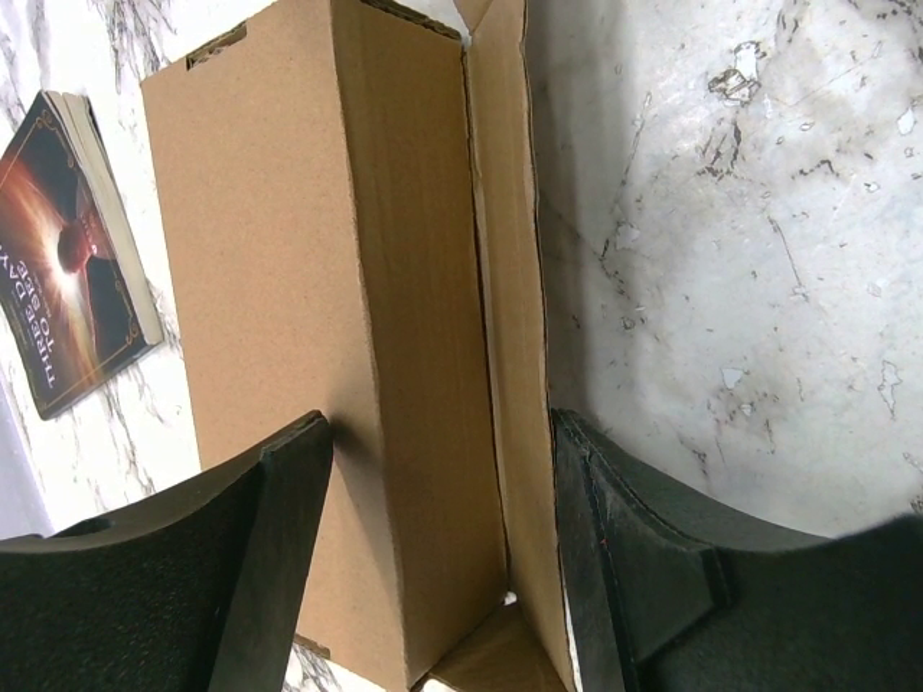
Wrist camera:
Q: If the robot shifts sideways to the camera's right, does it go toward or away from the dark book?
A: Away from.
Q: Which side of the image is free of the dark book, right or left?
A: Right.
